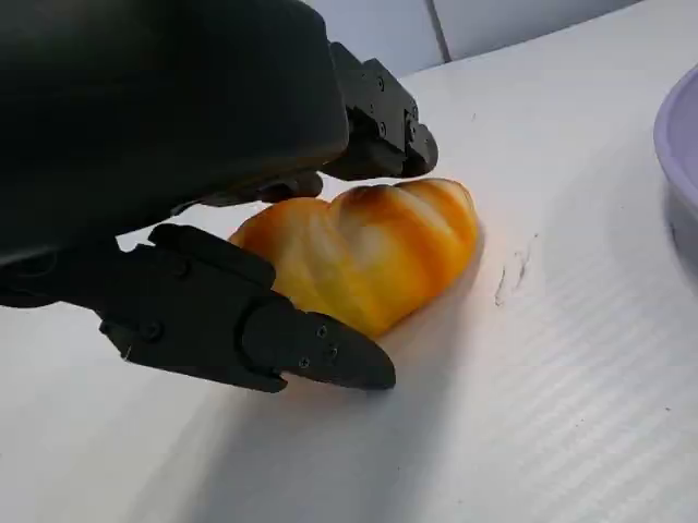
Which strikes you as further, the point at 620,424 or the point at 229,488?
the point at 229,488

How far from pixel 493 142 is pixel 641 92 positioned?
2.89 inches

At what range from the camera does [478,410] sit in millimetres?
111

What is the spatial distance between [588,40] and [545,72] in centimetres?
5.1

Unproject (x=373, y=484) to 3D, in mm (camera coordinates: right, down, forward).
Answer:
(5, 56, 107)

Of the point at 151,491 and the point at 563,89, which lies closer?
the point at 151,491

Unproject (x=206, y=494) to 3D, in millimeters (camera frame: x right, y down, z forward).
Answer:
(-44, 69, 127)

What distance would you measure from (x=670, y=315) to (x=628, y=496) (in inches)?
2.01

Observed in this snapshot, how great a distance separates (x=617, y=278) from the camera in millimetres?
127

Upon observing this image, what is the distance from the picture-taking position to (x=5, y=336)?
1.098 feet

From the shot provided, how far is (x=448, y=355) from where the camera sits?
0.428ft

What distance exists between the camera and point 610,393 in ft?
0.33

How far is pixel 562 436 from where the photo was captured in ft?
0.32

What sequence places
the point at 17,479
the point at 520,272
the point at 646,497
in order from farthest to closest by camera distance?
the point at 17,479 > the point at 520,272 > the point at 646,497

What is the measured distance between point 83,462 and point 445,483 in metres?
0.14

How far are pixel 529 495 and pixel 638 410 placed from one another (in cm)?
3.2

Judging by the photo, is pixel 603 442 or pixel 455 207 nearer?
pixel 603 442

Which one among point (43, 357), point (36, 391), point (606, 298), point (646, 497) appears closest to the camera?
point (646, 497)

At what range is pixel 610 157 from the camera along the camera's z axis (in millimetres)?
177

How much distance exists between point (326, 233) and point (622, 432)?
9.4cm

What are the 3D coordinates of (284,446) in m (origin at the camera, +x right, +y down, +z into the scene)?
(-0.021, 0.055, 0.129)

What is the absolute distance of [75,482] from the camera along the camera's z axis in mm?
157

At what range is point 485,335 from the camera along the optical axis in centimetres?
13.1
